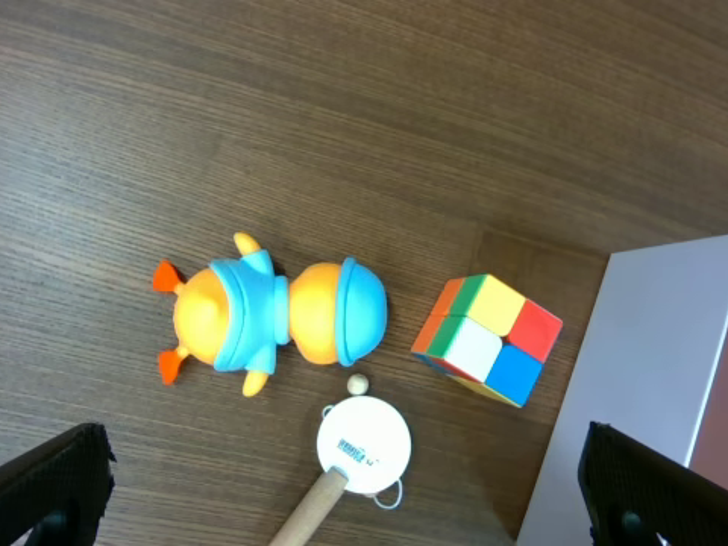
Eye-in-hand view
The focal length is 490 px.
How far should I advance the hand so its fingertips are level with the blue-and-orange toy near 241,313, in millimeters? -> That'd be 121 mm.
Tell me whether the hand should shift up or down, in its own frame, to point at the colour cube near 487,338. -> To aim directly at the colour cube near 487,338, the end effector must shift, in its own frame, down.
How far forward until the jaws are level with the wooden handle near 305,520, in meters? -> I'd say 0.100 m.
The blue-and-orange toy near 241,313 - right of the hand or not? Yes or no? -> No.
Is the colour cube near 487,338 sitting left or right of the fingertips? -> right
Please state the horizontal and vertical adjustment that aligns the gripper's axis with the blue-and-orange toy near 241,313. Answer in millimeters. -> Shift 47 mm to the left and 41 mm down.
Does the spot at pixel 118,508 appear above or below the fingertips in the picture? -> The spot at pixel 118,508 appears below the fingertips in the picture.
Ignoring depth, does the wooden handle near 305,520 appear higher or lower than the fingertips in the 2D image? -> In the 2D image, the wooden handle near 305,520 appears lower than the fingertips.
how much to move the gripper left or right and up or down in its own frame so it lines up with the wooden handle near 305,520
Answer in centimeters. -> To line the gripper up with the wooden handle near 305,520 in its own frame, it should move 2.1 cm to the left and 15.4 cm down.
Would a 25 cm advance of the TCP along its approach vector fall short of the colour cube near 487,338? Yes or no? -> No.
